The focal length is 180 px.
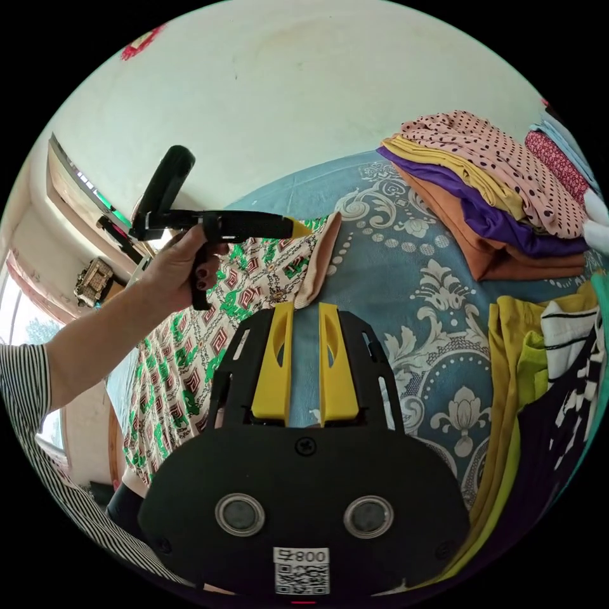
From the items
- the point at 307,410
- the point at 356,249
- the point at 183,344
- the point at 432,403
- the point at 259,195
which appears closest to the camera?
the point at 432,403

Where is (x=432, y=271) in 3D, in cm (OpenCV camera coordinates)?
(16.6, -5.2, 19.1)

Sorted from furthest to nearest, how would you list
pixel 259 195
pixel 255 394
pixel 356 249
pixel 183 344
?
pixel 259 195, pixel 183 344, pixel 356 249, pixel 255 394

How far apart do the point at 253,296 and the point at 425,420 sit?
0.314m

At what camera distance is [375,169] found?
14.08 inches

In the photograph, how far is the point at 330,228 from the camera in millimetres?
292

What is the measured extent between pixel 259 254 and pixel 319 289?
0.207 meters

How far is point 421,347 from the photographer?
0.524 feet

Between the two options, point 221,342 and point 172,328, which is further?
point 172,328

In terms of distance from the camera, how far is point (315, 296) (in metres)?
0.247

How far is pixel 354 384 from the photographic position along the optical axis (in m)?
0.069

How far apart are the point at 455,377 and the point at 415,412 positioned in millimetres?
54

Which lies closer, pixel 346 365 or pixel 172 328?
pixel 346 365

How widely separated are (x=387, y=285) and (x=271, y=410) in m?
0.207

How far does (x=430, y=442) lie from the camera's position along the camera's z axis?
0.378ft

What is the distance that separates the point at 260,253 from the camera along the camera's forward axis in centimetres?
38.4

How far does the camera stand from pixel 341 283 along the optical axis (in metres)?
0.248

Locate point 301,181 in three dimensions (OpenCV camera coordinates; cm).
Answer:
(-0.9, -41.3, 48.2)

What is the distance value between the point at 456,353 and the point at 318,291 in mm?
187

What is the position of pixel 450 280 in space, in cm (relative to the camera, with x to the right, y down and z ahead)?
(18.1, -3.8, 17.5)

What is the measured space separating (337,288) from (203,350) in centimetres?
27.8

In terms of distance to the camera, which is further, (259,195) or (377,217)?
(259,195)

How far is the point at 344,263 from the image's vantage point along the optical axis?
0.861 feet
